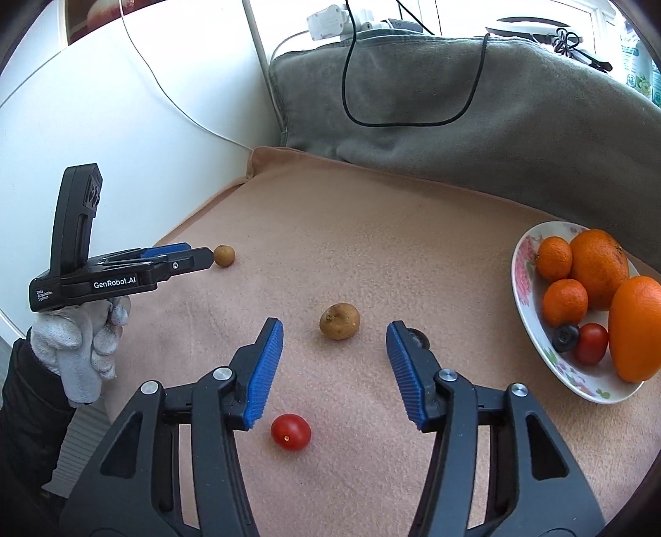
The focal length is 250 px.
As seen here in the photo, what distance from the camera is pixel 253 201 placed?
36.5 cm

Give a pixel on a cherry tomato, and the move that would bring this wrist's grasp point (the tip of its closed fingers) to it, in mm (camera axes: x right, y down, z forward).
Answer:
(291, 431), offset (-25, 61, -8)

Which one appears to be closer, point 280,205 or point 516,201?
point 516,201

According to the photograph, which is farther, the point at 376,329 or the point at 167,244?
the point at 167,244

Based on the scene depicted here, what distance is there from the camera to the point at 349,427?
0.135 m

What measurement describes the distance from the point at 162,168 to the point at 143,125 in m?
0.078

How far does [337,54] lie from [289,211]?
0.228 meters

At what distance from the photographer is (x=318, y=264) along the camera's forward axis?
0.247m

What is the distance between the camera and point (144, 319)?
0.768 feet

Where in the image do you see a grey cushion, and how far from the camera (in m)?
[474,107], 0.193 m

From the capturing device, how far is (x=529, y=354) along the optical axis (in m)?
0.136

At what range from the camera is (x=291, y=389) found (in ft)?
0.530

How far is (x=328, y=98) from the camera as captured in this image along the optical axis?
1.034 feet

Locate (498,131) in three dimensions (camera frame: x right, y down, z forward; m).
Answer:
(0.160, -0.124, 0.182)

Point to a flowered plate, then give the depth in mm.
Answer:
[521,289], 148 mm

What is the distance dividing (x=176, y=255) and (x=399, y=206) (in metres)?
0.236

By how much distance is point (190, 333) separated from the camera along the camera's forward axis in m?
0.212

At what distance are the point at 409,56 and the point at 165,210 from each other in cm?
39.6

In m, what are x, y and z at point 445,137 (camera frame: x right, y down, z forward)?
(0.122, -0.133, 0.232)

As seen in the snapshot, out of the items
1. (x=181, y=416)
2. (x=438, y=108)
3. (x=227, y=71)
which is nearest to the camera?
(x=181, y=416)

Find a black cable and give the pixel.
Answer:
[343, 82]
